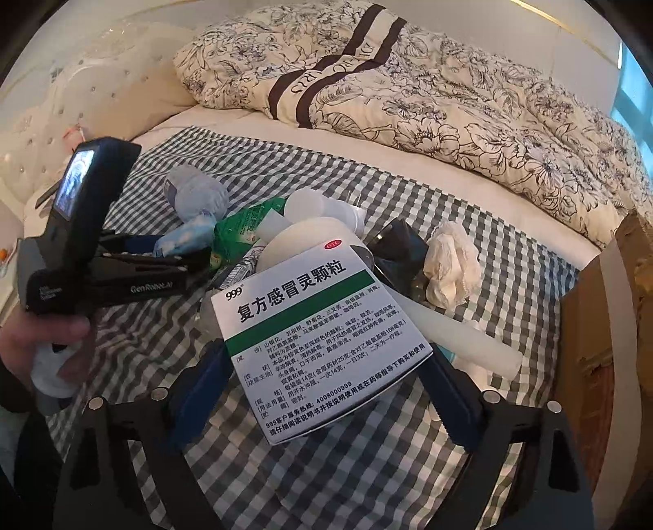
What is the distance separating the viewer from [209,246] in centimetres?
21.4

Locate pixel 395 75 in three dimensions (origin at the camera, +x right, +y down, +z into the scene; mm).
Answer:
(181, -522, 490)

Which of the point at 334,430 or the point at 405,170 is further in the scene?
the point at 405,170

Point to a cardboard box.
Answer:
(604, 326)

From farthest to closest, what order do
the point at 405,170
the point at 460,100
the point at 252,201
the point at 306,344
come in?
the point at 460,100, the point at 405,170, the point at 252,201, the point at 306,344

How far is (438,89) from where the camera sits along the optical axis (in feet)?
1.485

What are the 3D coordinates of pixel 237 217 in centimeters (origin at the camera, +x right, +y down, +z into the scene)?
(-7.0, -4.4, 18.7)

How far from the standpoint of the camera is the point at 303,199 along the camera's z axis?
19.1 centimetres

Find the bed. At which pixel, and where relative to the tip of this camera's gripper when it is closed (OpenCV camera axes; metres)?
[253,122], offset (-0.167, -0.381, 0.355)

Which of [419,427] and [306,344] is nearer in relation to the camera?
[306,344]

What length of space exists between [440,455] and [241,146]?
49.5cm

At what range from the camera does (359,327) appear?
0.328ft

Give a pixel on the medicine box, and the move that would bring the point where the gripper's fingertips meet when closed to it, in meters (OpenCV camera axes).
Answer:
[323, 347], offset (-0.002, -0.008, -0.033)

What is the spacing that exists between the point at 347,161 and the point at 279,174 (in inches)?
3.93

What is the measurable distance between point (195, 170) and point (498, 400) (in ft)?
1.146

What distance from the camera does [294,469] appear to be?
13.0 cm

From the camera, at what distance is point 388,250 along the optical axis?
19.9cm

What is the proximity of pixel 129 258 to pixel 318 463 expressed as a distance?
19.1 centimetres

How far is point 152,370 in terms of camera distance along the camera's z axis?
159 mm

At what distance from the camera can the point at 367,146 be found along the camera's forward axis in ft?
1.270
